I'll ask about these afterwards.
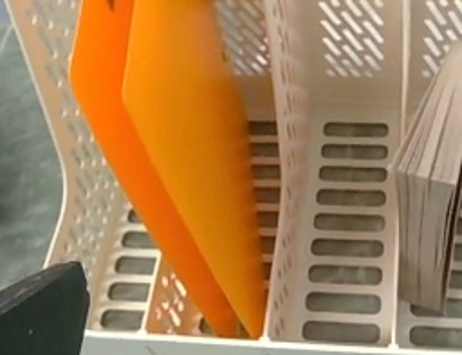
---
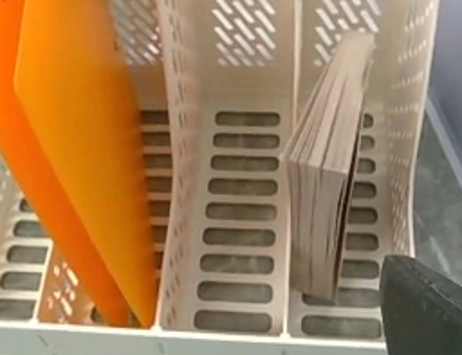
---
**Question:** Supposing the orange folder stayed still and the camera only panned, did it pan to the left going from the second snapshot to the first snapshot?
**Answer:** yes

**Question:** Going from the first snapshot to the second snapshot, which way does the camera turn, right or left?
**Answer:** right

